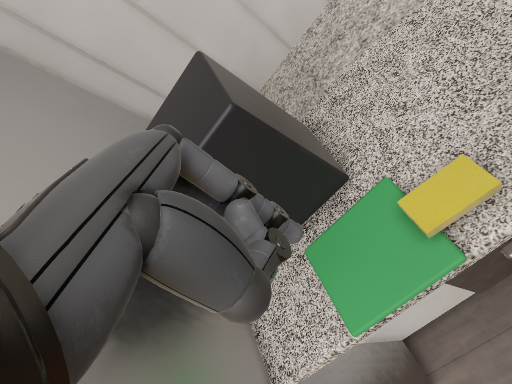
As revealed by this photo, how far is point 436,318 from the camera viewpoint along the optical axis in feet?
4.338

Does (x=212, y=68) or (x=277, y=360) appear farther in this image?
(x=277, y=360)

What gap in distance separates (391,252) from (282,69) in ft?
2.332

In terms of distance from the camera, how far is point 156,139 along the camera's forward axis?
103 millimetres

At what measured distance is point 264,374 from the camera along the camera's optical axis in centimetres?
73.3

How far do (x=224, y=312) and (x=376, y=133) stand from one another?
712 millimetres

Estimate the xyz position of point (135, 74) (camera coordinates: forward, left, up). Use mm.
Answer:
(1234, 480, 468)

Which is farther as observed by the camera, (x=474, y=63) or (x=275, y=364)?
(x=275, y=364)

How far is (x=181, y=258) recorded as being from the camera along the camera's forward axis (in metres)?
0.078

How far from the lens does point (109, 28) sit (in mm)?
1099

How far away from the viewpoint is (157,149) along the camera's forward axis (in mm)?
99

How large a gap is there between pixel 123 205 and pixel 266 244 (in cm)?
5.7

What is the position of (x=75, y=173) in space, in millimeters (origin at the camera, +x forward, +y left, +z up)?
(80, 47, 5)

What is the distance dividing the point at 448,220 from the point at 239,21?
3.577 feet

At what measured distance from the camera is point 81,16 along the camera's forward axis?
1.048 metres

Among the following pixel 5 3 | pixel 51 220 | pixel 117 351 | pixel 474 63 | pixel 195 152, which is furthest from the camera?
pixel 5 3

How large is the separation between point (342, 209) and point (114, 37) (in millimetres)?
1016

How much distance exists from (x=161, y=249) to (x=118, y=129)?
3.763 feet

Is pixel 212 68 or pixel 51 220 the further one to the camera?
pixel 212 68

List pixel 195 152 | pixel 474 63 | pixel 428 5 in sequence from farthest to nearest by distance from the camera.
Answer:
pixel 428 5, pixel 474 63, pixel 195 152

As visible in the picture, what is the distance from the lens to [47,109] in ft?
3.015

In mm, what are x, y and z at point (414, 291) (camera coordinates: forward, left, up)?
(554, -284, -178)

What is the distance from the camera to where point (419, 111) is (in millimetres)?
662
